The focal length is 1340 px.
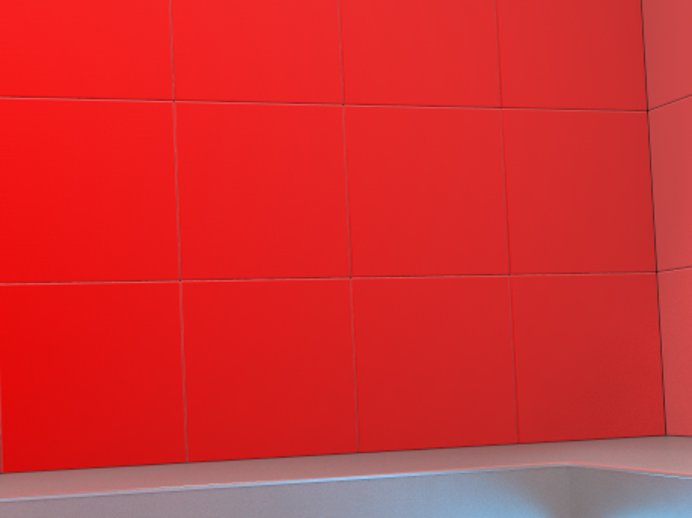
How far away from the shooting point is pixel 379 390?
3820 millimetres

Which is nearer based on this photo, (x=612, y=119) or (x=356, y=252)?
(x=356, y=252)

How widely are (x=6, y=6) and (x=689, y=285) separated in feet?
6.93

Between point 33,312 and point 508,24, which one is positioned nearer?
point 33,312

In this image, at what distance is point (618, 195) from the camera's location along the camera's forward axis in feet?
13.6

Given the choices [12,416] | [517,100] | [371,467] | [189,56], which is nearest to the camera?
[371,467]

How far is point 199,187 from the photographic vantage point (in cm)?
369

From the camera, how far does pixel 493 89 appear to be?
404 cm

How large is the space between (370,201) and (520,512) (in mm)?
1149

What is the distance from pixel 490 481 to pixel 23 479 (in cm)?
112

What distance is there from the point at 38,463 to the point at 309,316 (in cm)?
86

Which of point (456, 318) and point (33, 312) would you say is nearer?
point (33, 312)

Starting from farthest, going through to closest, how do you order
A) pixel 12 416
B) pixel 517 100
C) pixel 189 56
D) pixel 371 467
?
pixel 517 100
pixel 189 56
pixel 12 416
pixel 371 467

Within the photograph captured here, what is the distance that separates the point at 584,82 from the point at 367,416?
124 cm

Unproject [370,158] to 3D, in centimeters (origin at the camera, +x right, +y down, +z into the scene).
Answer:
(7, -29, 388)

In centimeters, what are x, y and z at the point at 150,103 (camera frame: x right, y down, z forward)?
(-54, -43, 367)

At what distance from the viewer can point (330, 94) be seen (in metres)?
3.86

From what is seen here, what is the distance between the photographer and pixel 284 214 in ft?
12.4

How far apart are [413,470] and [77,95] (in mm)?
1393

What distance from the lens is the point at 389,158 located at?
154 inches

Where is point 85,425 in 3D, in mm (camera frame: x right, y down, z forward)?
(-696, 445, 3519)

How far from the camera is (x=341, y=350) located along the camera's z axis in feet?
12.4

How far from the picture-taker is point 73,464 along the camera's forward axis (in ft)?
11.5
